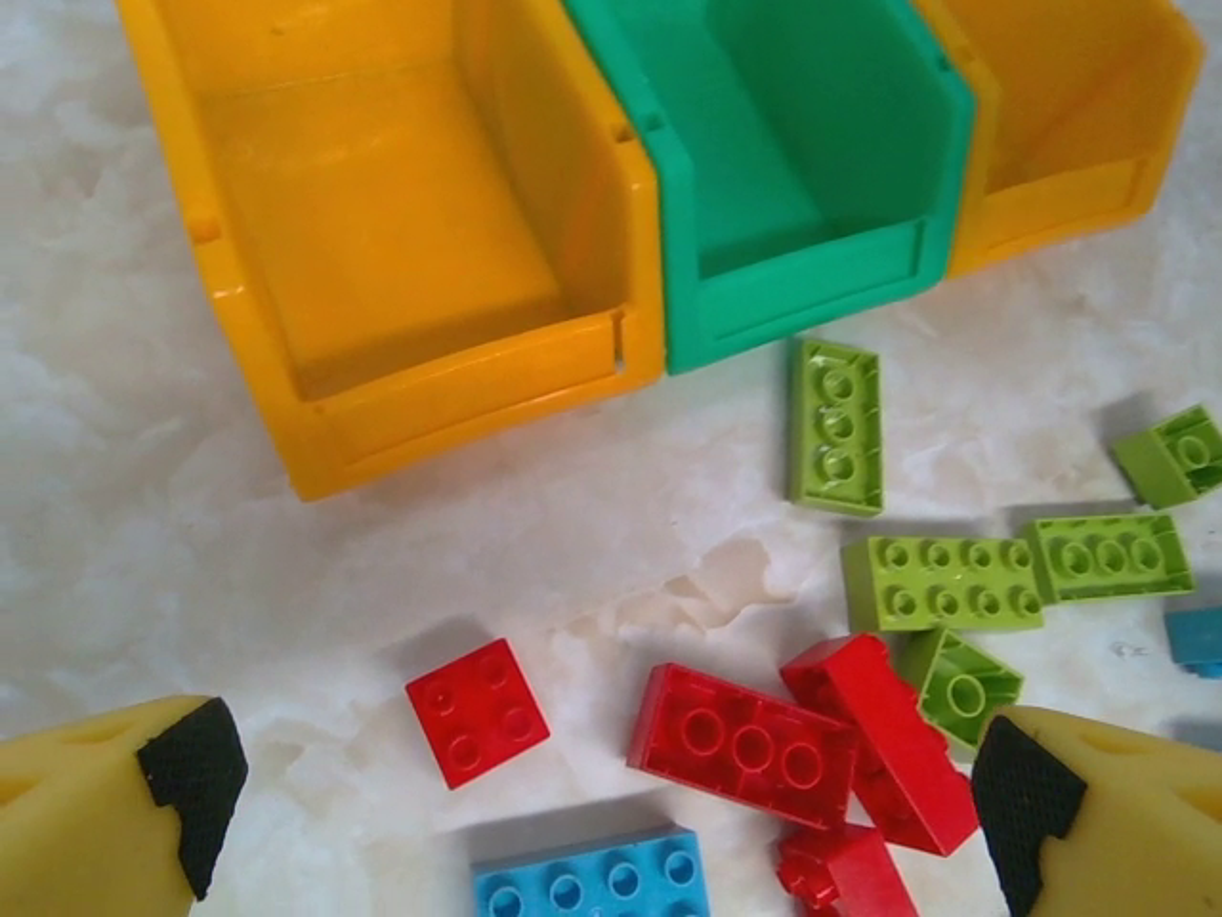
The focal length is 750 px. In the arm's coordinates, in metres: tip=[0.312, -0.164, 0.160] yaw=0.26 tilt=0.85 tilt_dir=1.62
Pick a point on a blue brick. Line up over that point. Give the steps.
Blue brick: pixel (646, 874)
Spot straight below the gripper: (496, 749)
Offset right in the image ≈ 0.043 m
Offset up in the image ≈ -0.032 m
Image right, in the arm's axes = (cos(yaw), sin(yaw)) = (cos(0.26), sin(0.26)) = (0.966, 0.257)
Image up, in the arm's axes = (-sin(yaw), cos(yaw)) = (-0.257, 0.966)
Move = offset right * image right + offset up * image up = 0.043 * (0.966, 0.257) + (-0.032) * (-0.257, 0.966) = (0.050, -0.020) m
Goal = tip + move = (0.312, -0.164) + (0.050, -0.020) = (0.362, -0.184) m
Length of the move = sqrt(0.050^2 + (-0.020)^2) = 0.054 m
Lined up to begin with (within 0.02 m)? 0.054 >= 0.02, so no
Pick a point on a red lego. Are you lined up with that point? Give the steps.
Red lego: pixel (478, 707)
Spot straight below the gripper: (496, 749)
Offset right in the image ≈ -0.005 m
Offset up in the image ≈ 0.011 m
Image right, in the arm's axes = (cos(yaw), sin(yaw)) = (cos(0.26), sin(0.26)) = (0.966, 0.257)
Image up, in the arm's axes = (-sin(yaw), cos(yaw)) = (-0.257, 0.966)
Move = offset right * image right + offset up * image up = -0.005 * (0.966, 0.257) + 0.011 * (-0.257, 0.966) = (-0.008, 0.009) m
Goal = tip + move = (0.312, -0.164) + (-0.008, 0.009) = (0.304, -0.155) m
Length of the move = sqrt((-0.008)^2 + 0.009^2) = 0.012 m
Lined up (within 0.02 m)? 0.012 < 0.02, so yes
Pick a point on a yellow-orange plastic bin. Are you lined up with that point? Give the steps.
Yellow-orange plastic bin: pixel (417, 186)
Spot straight below the gripper: (496, 749)
Offset right in the image ≈ -0.040 m
Offset up in the image ≈ 0.198 m
Image right, in the arm's axes = (cos(yaw), sin(yaw)) = (cos(0.26), sin(0.26)) = (0.966, 0.257)
Image up, in the arm's axes = (-sin(yaw), cos(yaw)) = (-0.257, 0.966)
Move = offset right * image right + offset up * image up = -0.040 * (0.966, 0.257) + 0.198 * (-0.257, 0.966) = (-0.090, 0.181) m
Goal = tip + move = (0.312, -0.164) + (-0.090, 0.181) = (0.222, 0.017) m
Length of the move = sqrt((-0.090)^2 + 0.181^2) = 0.202 m
Lined up (within 0.02 m)? 0.202 >= 0.02, so no
